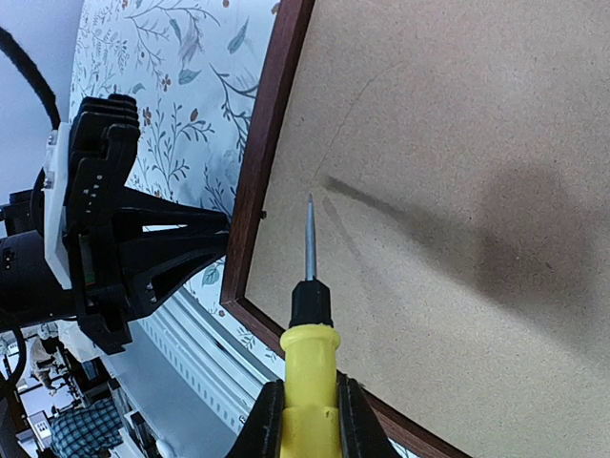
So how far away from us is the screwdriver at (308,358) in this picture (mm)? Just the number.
86
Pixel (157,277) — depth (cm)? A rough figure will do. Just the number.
19
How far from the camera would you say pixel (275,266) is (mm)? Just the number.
188
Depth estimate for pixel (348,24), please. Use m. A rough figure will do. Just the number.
0.13
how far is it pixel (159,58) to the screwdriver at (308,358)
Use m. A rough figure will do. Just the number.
0.27
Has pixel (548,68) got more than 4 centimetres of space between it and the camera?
Yep.
